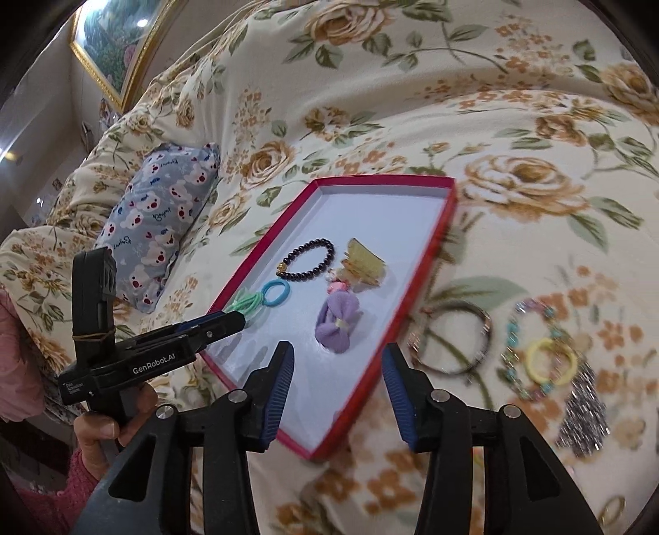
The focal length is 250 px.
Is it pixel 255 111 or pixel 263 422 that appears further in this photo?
pixel 255 111

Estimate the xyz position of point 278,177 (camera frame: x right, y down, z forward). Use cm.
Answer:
(-12.5, -23.2, 51.9)

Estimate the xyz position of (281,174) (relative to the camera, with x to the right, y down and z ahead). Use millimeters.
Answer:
(-116, -235, 513)

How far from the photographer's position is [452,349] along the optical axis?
0.164m

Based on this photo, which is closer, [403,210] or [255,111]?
[403,210]

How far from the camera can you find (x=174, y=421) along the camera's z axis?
6.1cm

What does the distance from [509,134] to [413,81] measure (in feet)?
0.677

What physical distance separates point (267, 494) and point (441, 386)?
0.160 metres

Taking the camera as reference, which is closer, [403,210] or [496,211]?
[496,211]

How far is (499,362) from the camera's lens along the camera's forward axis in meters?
0.139

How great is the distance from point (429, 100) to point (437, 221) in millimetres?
326

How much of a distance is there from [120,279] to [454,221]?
749 millimetres

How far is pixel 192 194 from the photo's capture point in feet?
2.124

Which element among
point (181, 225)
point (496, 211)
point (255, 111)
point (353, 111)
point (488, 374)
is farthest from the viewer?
point (181, 225)

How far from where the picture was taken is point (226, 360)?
0.263 metres

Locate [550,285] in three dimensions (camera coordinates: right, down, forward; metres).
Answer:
(0.164, 0.003, 0.142)

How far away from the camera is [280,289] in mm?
288

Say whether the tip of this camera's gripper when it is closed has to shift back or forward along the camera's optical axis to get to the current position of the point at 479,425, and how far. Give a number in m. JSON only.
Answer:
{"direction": "back", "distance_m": 0.065}

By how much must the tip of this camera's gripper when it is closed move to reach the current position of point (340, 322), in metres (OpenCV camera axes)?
(0.003, -0.003, 0.075)

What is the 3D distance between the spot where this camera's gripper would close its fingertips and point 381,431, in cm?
7.3

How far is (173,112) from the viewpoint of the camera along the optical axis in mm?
625

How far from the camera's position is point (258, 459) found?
0.170 meters

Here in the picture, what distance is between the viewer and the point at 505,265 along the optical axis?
0.569ft

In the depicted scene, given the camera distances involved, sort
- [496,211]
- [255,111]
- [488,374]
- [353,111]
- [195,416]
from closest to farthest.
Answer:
[195,416], [488,374], [496,211], [353,111], [255,111]

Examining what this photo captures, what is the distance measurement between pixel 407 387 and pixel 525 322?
0.407 ft

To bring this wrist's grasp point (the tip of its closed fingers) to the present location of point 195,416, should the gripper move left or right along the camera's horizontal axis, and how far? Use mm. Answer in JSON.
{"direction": "left", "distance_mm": 49}

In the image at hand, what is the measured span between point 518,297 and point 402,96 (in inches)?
16.32
